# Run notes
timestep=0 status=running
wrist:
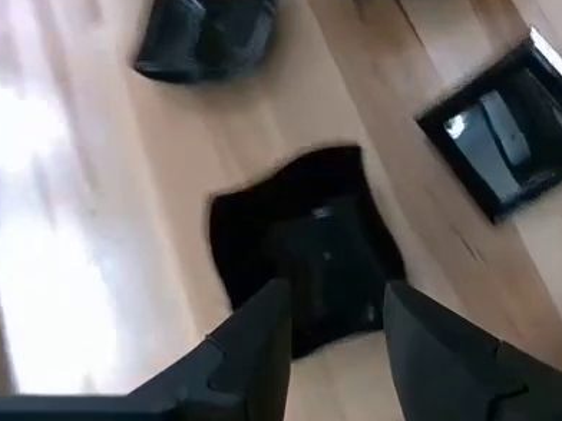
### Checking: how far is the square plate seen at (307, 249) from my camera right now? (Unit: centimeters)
Around 23.7 cm

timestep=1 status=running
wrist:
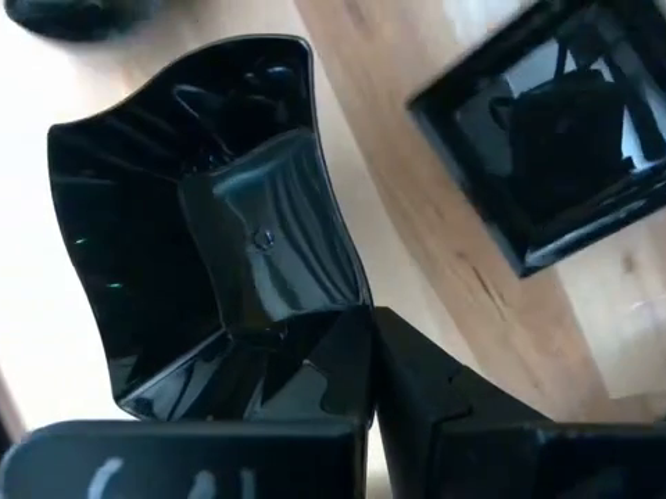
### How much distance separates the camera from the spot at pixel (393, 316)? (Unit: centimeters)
Around 10.0 cm

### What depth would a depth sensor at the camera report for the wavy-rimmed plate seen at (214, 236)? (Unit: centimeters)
Around 13.3 cm

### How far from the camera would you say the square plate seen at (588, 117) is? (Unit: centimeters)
Around 12.6 cm

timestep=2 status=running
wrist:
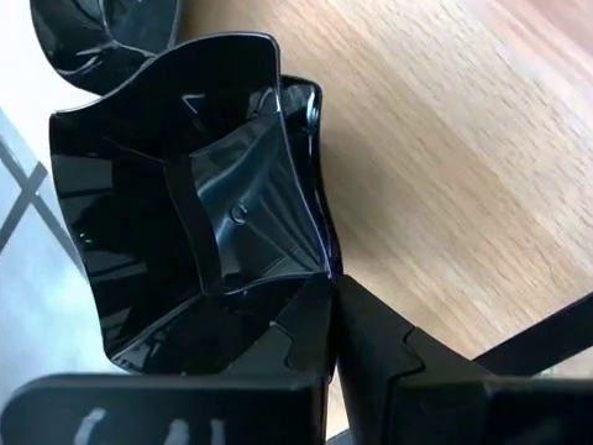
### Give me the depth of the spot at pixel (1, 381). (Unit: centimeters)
Around 225.0 cm

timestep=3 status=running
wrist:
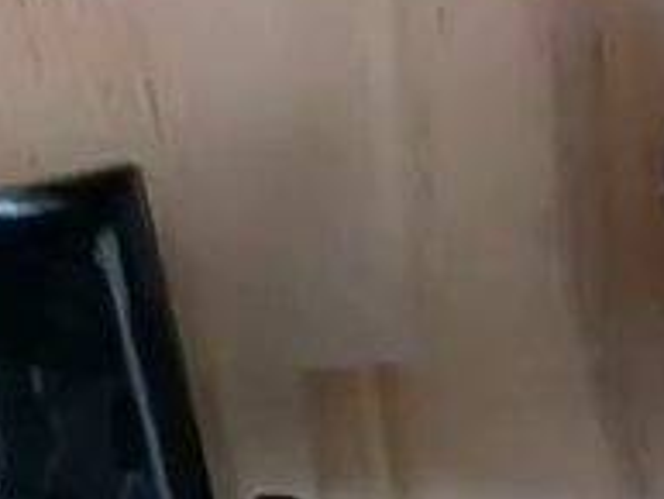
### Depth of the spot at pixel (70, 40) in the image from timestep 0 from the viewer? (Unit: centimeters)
Around 35.6 cm

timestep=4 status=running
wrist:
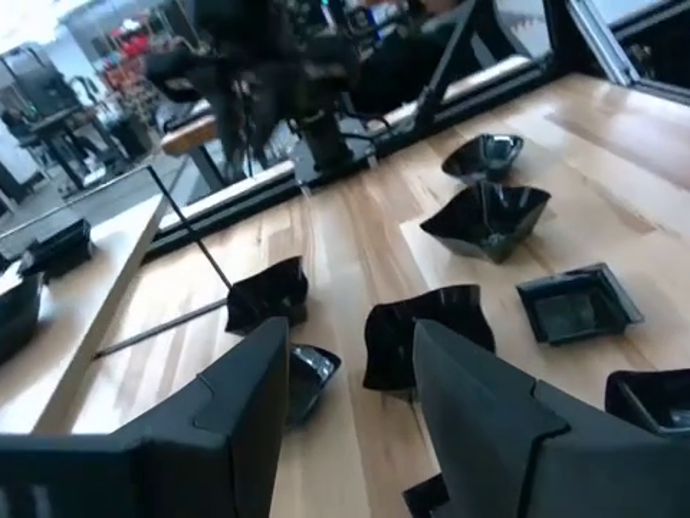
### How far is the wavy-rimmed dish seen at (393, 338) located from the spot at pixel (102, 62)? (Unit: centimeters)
Around 444.2 cm

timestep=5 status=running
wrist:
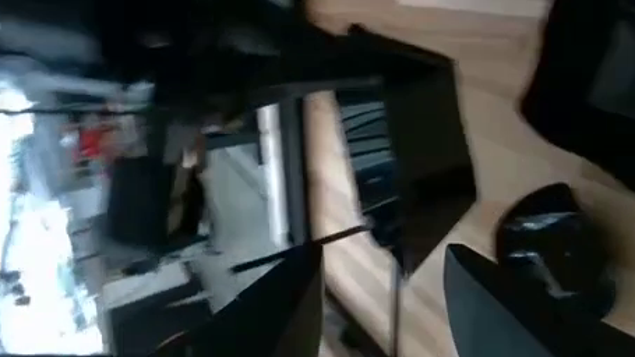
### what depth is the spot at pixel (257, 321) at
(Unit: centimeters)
Around 6.7 cm

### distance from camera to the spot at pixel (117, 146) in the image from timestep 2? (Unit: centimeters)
Around 13.4 cm

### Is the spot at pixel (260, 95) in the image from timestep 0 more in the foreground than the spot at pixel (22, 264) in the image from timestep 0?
Yes

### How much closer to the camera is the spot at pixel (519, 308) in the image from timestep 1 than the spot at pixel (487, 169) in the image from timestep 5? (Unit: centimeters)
19.3 cm

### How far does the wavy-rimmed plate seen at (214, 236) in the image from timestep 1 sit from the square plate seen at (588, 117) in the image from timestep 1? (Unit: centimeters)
Around 11.2 cm

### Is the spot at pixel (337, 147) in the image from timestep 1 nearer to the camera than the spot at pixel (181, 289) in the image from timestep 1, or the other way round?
The spot at pixel (181, 289) in the image from timestep 1

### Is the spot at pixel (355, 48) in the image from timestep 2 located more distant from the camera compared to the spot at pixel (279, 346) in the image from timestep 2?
Yes

